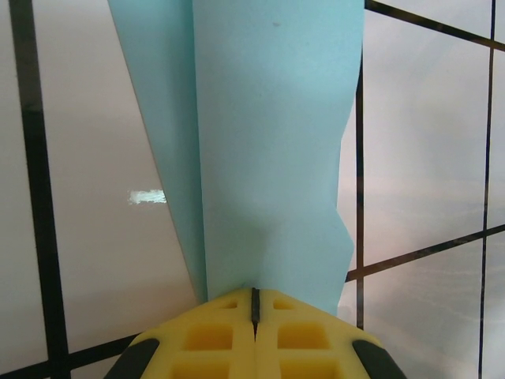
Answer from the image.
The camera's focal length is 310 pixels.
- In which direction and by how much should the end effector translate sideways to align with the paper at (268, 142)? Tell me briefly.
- Just about 0.4 cm right.
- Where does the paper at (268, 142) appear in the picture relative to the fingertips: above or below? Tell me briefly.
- In the picture, the paper at (268, 142) is above the fingertips.
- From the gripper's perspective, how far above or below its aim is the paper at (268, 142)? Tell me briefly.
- Estimate: 4.4 cm up.
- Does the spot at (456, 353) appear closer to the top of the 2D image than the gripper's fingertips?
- No.
